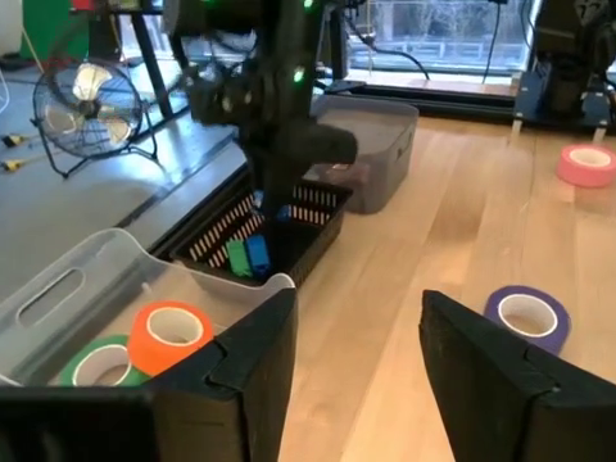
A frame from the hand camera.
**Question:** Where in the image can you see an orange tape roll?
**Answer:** column 167, row 333

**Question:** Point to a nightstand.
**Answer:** This image doesn't seem to have a nightstand in it.

